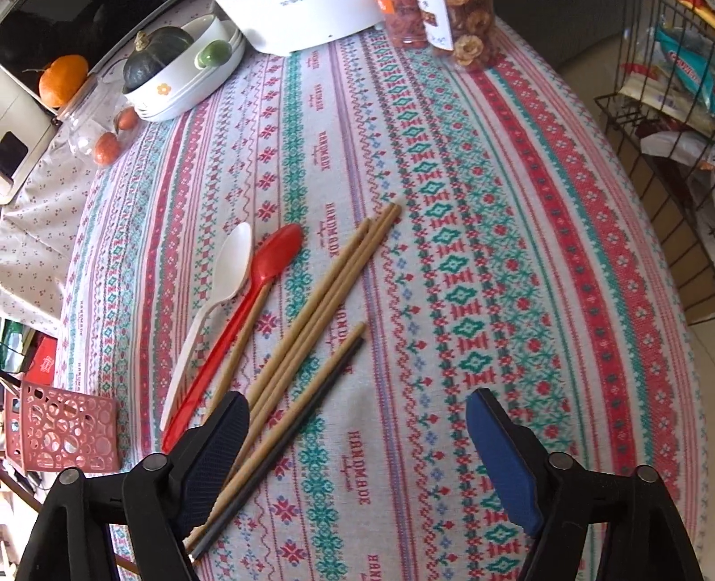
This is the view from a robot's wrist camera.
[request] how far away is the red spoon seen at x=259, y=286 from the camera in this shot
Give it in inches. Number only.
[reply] 8.2
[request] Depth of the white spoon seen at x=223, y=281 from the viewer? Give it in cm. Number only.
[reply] 22.1
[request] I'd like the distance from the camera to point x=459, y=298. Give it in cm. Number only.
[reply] 17.0
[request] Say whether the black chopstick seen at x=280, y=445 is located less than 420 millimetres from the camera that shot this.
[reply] Yes
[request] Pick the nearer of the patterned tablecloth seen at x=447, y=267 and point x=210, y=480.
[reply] point x=210, y=480
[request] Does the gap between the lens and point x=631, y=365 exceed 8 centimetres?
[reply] Yes
